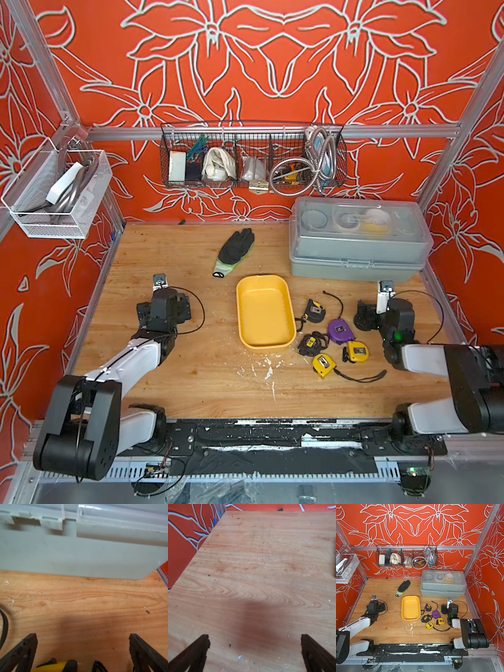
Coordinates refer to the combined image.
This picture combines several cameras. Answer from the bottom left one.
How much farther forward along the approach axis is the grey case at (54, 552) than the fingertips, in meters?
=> 0.07 meters.
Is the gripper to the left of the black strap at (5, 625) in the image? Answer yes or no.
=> No.
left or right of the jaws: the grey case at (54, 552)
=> Left, that's it.
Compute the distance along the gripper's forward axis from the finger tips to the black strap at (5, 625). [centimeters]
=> Around 3 centimeters to go.
